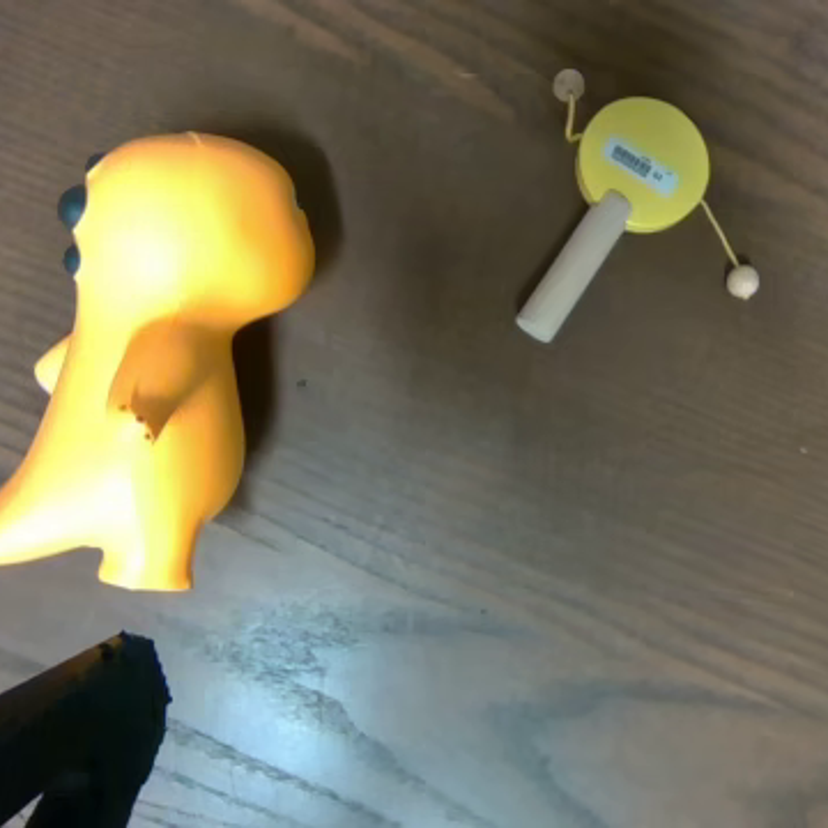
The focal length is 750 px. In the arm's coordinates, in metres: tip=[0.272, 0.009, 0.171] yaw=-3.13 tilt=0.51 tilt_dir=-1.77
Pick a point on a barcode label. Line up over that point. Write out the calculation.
Barcode label: pixel (624, 157)
Going straight down, the gripper lands at: (444, 526)
Offset right in the image: about 0.063 m
Offset up in the image: about 0.136 m
Image right, in the arm's axes = (cos(yaw), sin(yaw)) = (cos(-3.13), sin(-3.13)) = (-1.000, -0.012)
Image up, in the arm's axes = (-sin(yaw), cos(yaw)) = (0.012, -1.000)
Move = offset right * image right + offset up * image up = 0.063 * (-1.000, -0.012) + 0.136 * (0.012, -1.000) = (-0.061, -0.137) m
Goal = tip + move = (0.272, 0.009) + (-0.061, -0.137) = (0.211, -0.128) m
Length of the move = sqrt((-0.061)^2 + (-0.137)^2) = 0.150 m
Already lined up (within 0.02 m)? 0.150 >= 0.02, so no
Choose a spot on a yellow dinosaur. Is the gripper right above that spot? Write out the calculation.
Yellow dinosaur: pixel (189, 226)
Going straight down, the gripper lands at: (444, 526)
Offset right in the image: about -0.076 m
Offset up in the image: about 0.091 m
Image right, in the arm's axes = (cos(yaw), sin(yaw)) = (cos(-3.13), sin(-3.13)) = (-1.000, -0.012)
Image up, in the arm's axes = (-sin(yaw), cos(yaw)) = (0.012, -1.000)
Move = offset right * image right + offset up * image up = -0.076 * (-1.000, -0.012) + 0.091 * (0.012, -1.000) = (0.077, -0.090) m
Goal = tip + move = (0.272, 0.009) + (0.077, -0.090) = (0.349, -0.081) m
Length of the move = sqrt(0.077^2 + (-0.090)^2) = 0.118 m
Lined up (within 0.02 m)? 0.118 >= 0.02, so no
